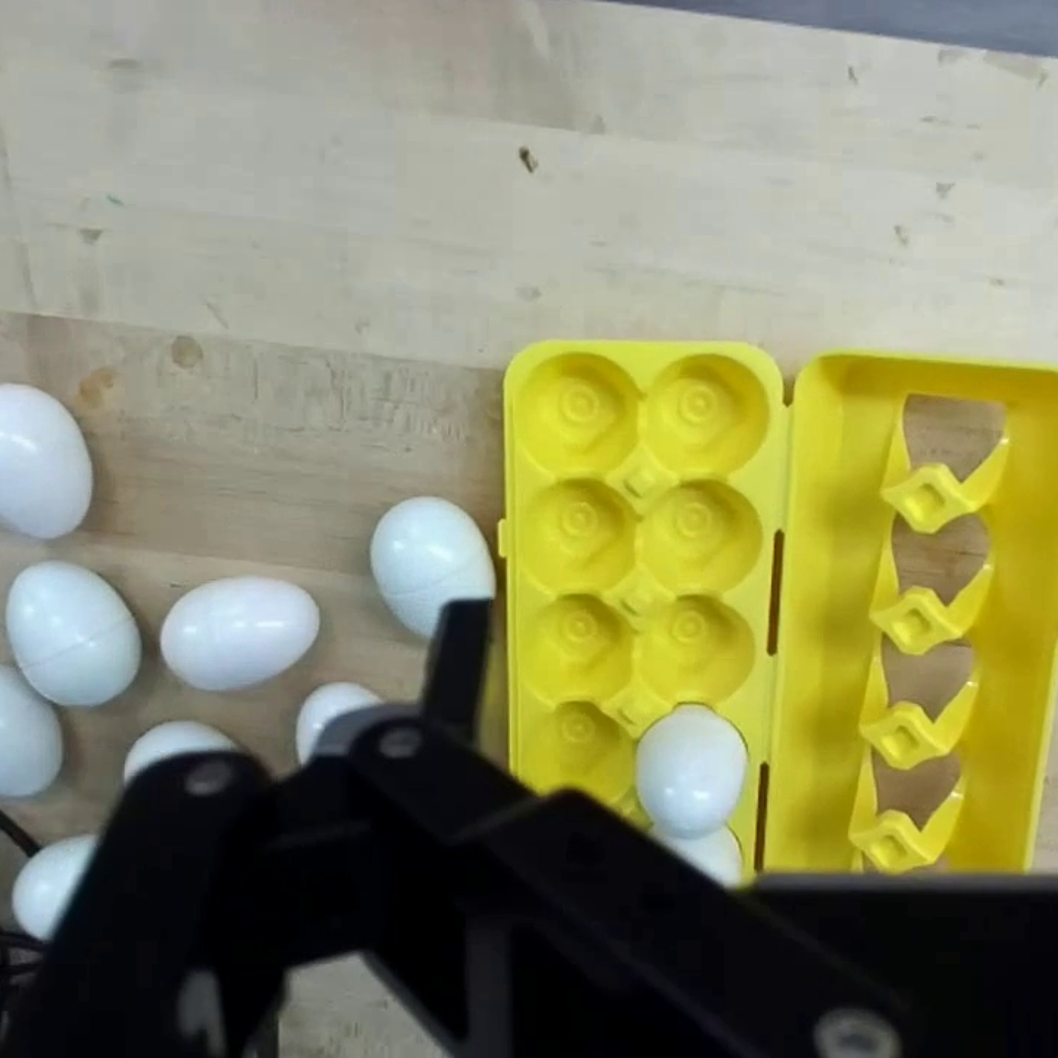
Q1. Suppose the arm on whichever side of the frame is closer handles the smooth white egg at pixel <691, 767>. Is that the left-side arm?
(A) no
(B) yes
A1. (A)

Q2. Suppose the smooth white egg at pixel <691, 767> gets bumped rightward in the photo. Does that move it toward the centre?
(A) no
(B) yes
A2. (A)

